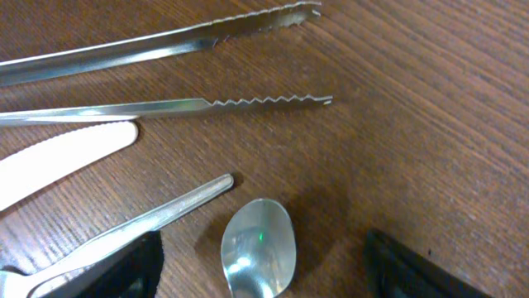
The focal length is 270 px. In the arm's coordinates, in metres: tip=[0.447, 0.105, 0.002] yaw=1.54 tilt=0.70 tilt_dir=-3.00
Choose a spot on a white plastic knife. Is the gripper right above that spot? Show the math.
White plastic knife: at (39, 165)
Where the gripper would land: (262, 244)
Offset right in the image ≈ -0.106 m
Offset up in the image ≈ 0.031 m
Image right, in the arm's axes = (cos(yaw), sin(yaw)) = (cos(1.54), sin(1.54)) = (0.031, 1.000)
Image up, in the arm's axes = (-sin(yaw), cos(yaw)) = (-1.000, 0.031)
Move = offset right × image right + offset up × image up = -0.106 × (0.031, 1.000) + 0.031 × (-1.000, 0.031) = (-0.034, -0.105) m
Goal = tip + move = (0.447, 0.105) + (-0.034, -0.105) = (0.413, 0.000) m
Distance to move = √((-0.034)² + (-0.105)²) = 0.110 m
Lined up (within 0.02 m)? 0.110 ≥ 0.02, so no
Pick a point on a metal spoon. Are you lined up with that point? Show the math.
Metal spoon: at (19, 285)
Where the gripper would land: (262, 244)
Offset right in the image ≈ -0.108 m
Offset up in the image ≈ -0.020 m
Image right, in the arm's axes = (cos(yaw), sin(yaw)) = (cos(1.54), sin(1.54)) = (0.031, 1.000)
Image up, in the arm's axes = (-sin(yaw), cos(yaw)) = (-1.000, 0.031)
Move = offset right × image right + offset up × image up = -0.108 × (0.031, 1.000) + (-0.020) × (-1.000, 0.031) = (0.017, -0.109) m
Goal = tip + move = (0.447, 0.105) + (0.017, -0.109) = (0.464, -0.004) m
Distance to move = √(0.017² + (-0.109)²) = 0.110 m
Lined up (within 0.02 m)? 0.110 ≥ 0.02, so no
